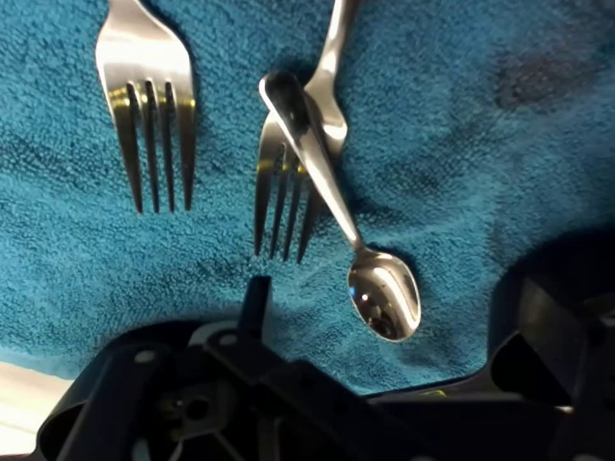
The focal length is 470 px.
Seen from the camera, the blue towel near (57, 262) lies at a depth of 19.9 cm.
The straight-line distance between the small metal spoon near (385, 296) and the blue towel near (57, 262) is 14.1 cm.
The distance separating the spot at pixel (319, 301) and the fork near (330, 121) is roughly 9.0 cm.
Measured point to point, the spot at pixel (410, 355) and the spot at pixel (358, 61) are 15.1 cm apart.
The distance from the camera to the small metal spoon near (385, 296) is 20.8 cm.
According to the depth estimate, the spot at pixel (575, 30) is 14.9 cm from the camera.
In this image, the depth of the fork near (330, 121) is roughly 16.1 cm.
